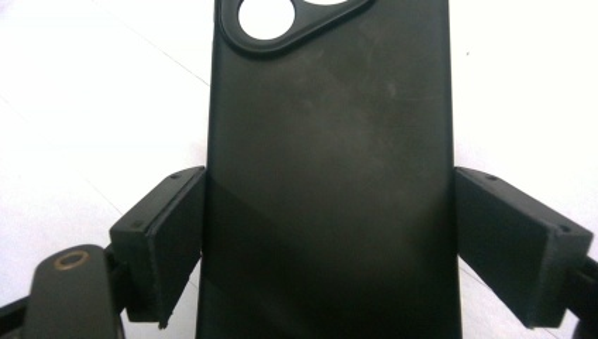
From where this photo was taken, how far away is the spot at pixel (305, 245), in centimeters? The depth is 7.8 centimeters.
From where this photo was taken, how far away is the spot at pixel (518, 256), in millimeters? It's roughly 68 millimeters from the lens.
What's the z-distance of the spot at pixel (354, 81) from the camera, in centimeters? It's about 8.2 centimeters away.
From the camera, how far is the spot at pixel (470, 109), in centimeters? It's roughly 18.5 centimeters from the lens.
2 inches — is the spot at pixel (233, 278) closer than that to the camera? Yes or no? no
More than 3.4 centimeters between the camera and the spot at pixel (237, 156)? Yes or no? yes
